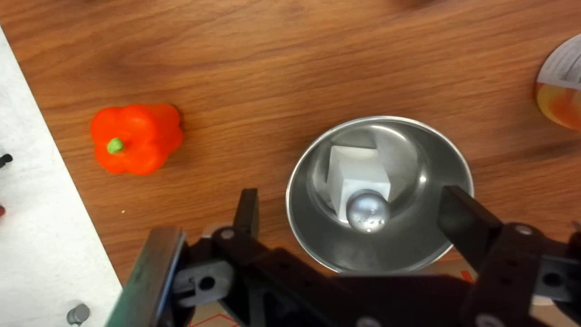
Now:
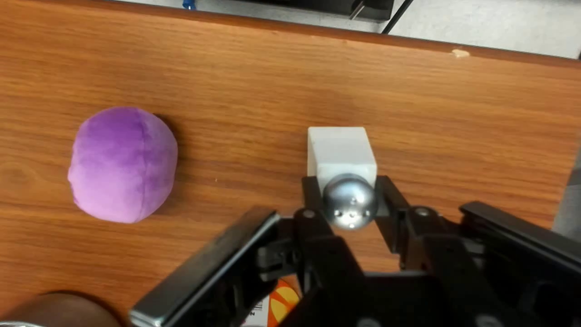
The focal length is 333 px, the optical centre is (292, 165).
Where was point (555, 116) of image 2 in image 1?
out of view
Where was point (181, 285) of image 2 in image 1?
on the gripper
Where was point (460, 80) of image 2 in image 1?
out of view
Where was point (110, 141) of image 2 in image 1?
out of view
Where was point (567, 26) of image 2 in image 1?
out of view
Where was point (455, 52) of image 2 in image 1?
out of view
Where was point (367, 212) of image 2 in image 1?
moved
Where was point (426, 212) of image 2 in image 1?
on the gripper
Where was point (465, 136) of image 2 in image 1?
out of view
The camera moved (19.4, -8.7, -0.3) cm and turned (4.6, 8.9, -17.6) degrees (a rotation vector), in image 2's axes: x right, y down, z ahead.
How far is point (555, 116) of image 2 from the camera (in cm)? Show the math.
In image 1: out of view, so can't triangulate
Depth ≈ 22.5 cm
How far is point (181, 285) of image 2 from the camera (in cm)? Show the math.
In image 1: it moves with the camera, so can't triangulate
Depth ≈ 9.1 cm
